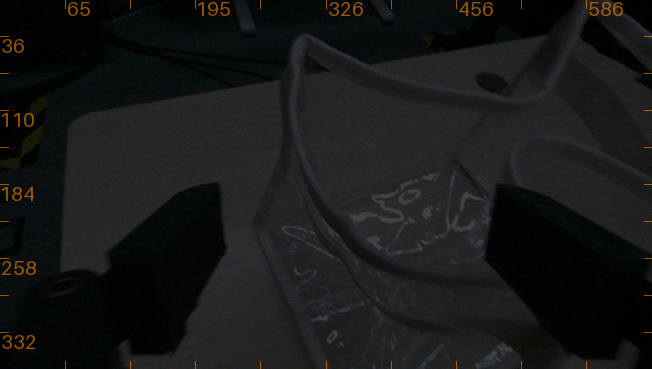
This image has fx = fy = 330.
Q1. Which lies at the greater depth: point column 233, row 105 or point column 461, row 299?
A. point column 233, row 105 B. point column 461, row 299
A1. A. point column 233, row 105

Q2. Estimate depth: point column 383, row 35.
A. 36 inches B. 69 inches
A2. B. 69 inches

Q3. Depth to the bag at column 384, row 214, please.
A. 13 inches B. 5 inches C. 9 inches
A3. A. 13 inches

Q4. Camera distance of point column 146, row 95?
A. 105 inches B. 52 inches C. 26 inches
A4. B. 52 inches

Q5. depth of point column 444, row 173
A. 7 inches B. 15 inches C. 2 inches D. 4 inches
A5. B. 15 inches

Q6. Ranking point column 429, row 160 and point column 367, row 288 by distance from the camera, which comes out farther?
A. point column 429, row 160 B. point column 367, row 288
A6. A. point column 429, row 160

